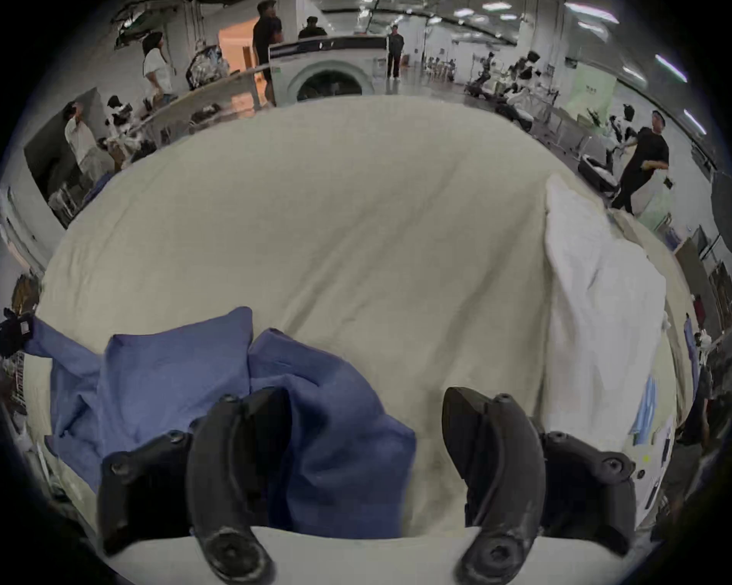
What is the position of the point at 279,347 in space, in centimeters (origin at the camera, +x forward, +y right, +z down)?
(13.0, -5.5, 3.5)

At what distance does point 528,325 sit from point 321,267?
0.173 meters

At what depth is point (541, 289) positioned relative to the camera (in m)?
0.156

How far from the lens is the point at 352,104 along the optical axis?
0.418 metres

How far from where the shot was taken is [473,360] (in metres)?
0.131

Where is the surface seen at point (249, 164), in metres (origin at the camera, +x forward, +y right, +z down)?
(0.260, -0.174, -0.191)

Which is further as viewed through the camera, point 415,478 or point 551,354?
point 551,354

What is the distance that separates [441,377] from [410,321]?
43 mm

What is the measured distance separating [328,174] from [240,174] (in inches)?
5.46

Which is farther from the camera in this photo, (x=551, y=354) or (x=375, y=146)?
(x=375, y=146)

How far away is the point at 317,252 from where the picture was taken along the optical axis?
176 mm

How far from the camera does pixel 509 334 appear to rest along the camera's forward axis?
138 mm

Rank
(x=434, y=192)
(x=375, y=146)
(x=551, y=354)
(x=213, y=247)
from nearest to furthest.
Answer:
(x=551, y=354), (x=213, y=247), (x=434, y=192), (x=375, y=146)

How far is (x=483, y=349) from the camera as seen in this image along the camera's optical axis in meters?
0.134

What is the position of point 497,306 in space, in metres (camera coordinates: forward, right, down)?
(0.150, 0.102, 0.011)

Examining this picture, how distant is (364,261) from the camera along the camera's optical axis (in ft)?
0.559

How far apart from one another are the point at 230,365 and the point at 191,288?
0.096 m

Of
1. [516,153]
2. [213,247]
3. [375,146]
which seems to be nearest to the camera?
[213,247]

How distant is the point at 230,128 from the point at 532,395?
2.508ft

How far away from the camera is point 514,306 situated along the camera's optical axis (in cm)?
14.9

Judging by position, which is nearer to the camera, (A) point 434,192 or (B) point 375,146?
(A) point 434,192

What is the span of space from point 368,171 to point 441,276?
0.160 meters

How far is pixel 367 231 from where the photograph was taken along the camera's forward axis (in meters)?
0.186
